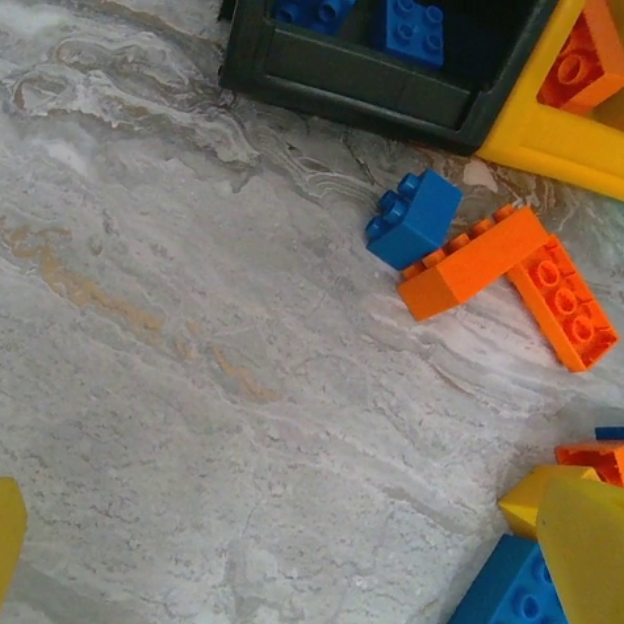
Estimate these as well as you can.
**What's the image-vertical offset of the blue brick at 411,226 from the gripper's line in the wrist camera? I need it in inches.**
Approximately 0.5 in up.

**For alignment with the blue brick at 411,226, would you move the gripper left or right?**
Easy: right.

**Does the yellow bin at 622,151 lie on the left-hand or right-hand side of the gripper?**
right

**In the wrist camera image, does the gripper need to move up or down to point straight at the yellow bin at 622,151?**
Up, in its own frame.

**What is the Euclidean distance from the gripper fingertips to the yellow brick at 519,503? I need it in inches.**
6.6 in away.

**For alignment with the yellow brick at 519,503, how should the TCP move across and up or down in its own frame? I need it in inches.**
It's 4.0 in right and 3.7 in down in the gripper's frame.

